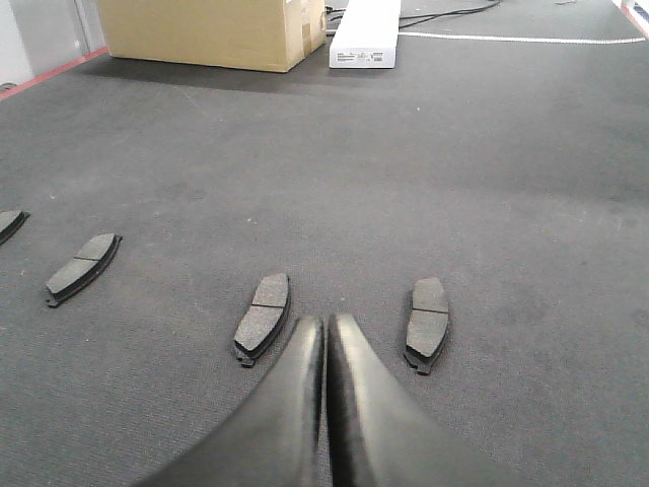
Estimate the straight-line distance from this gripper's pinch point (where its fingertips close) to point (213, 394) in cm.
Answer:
31.7

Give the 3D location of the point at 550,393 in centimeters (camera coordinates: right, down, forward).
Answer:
(17.9, 12.9, 39.5)

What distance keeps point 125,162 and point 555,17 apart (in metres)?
1.198

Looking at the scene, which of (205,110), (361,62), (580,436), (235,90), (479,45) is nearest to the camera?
(580,436)

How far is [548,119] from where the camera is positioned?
823 mm

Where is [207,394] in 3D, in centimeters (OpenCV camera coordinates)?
(-9.3, 13.4, 40.7)

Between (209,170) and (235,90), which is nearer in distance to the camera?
(209,170)

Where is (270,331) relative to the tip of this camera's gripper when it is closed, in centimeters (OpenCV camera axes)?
(-4.6, 6.1, 32.3)

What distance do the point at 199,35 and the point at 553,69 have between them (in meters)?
0.738

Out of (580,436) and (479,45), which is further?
(479,45)

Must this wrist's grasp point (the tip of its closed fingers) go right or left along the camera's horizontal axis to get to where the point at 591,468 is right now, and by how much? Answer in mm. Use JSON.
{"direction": "right", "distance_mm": 185}

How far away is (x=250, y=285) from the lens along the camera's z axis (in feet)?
1.679

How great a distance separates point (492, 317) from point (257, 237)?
26.9 centimetres

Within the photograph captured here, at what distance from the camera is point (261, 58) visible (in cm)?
105.6

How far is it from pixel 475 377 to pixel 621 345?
13.6cm

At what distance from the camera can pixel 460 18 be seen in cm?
139.4

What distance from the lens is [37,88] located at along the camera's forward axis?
103.2 cm

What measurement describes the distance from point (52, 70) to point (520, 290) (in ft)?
3.746

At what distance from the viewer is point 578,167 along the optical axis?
68.8 centimetres

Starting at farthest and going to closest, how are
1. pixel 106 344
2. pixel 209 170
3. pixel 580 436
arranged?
1. pixel 209 170
2. pixel 106 344
3. pixel 580 436

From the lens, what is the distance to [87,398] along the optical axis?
0.408 metres

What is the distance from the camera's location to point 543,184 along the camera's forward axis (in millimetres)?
657

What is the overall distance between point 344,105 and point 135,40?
1.815 ft

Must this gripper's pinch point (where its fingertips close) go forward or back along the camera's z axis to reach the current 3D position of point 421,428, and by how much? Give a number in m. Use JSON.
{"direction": "back", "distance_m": 0.048}

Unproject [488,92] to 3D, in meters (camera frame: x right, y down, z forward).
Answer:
(0.307, -0.251, 0.929)

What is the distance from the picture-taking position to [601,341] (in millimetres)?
436
